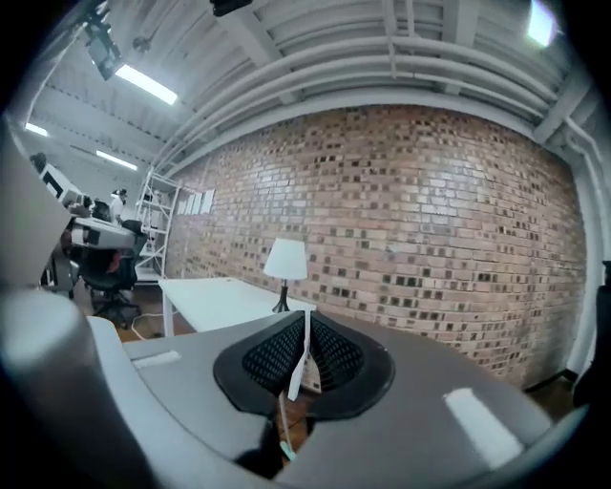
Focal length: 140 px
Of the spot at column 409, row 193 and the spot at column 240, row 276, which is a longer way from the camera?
spot at column 240, row 276
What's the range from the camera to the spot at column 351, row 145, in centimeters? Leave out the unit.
91.7
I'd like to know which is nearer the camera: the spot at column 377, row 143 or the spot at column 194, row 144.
spot at column 377, row 143
